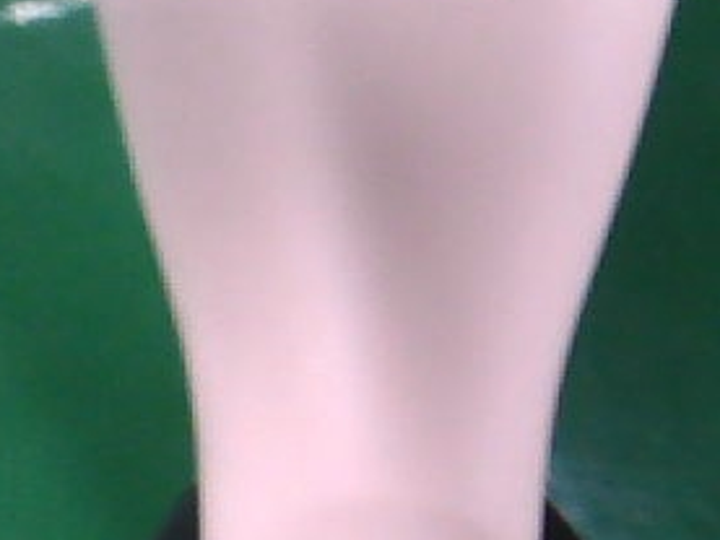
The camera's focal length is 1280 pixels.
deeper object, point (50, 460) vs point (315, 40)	point (50, 460)
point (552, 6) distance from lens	9.0 cm
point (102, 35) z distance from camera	13.8 cm
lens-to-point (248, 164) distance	9.0 cm
